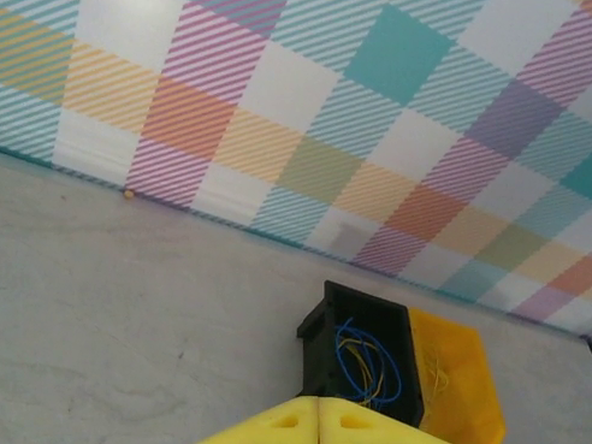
[request] Pixel (x=321, y=271) is how far from the camera? Measure in cm. A rough figure will do. Write numbers in words.
[reply] Sixty-nine centimetres
[request] Need depth of pixel (x=377, y=51) from the camera. Measure in cm. A rough figure will do. Write numbers in words.
[reply] Fifty-one centimetres
[request] I want to know how far pixel (x=29, y=206) is from pixel (x=487, y=81). Measure in cm. A rough figure will do. Write numbers in words.
[reply] Fifty-three centimetres
[request] How distant is pixel (x=123, y=214) from pixel (x=321, y=271)? Measure in cm. A rough figure will do. Write numbers in words.
[reply] Twenty-eight centimetres
[request] In this picture, how far from the camera is pixel (x=144, y=276)? Measure in cm. A rough figure will do. Write numbers in words.
[reply] Fifty-four centimetres
[request] Estimate the camera's range to pixel (x=29, y=206). Measure in cm. A rough figure will do. Write numbers in words.
[reply] Fifty-three centimetres
[request] what is distance of pixel (x=123, y=214) to the camera
Measure in cm. A rough figure will do. Write numbers in words.
[reply] Fifty-nine centimetres
[request] Tell me how far into the scene pixel (x=487, y=81) sits, measured from the camera. Measure in cm. A rough figure will do. Write numbers in words.
[reply] Fifty-three centimetres
